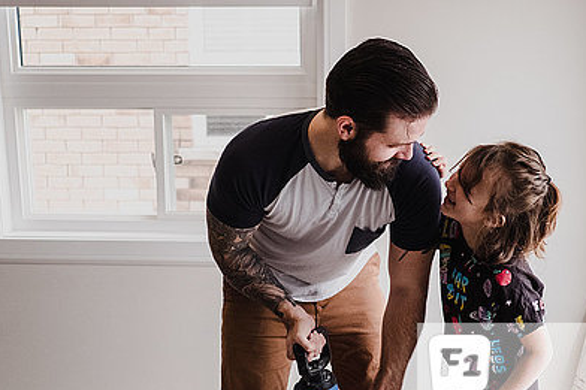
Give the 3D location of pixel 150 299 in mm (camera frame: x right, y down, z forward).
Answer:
(-507, 373, 2513)

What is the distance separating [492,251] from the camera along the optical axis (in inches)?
61.1

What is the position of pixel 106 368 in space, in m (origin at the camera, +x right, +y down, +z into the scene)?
(-0.68, 0.63, 2.58)

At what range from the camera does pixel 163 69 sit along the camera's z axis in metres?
2.45

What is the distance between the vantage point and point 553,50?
225 cm

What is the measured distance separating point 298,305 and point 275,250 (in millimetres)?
147

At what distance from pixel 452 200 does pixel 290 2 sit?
3.32 ft

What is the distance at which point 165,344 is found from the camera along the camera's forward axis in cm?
254

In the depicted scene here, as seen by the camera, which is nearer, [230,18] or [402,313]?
[402,313]

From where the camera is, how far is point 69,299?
100 inches

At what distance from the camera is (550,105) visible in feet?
7.48

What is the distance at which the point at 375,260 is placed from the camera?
1.97 m

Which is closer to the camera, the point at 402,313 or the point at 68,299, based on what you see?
the point at 402,313

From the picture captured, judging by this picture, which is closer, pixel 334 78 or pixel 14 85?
pixel 334 78

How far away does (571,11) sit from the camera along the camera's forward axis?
2.22 meters

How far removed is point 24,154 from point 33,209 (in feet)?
0.68

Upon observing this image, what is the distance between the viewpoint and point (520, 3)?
2227 millimetres

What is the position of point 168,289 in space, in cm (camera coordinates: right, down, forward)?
(-44, 33, 250)

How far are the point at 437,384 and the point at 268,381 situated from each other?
3.19ft

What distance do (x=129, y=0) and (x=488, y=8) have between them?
3.80ft

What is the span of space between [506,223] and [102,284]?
1533 millimetres
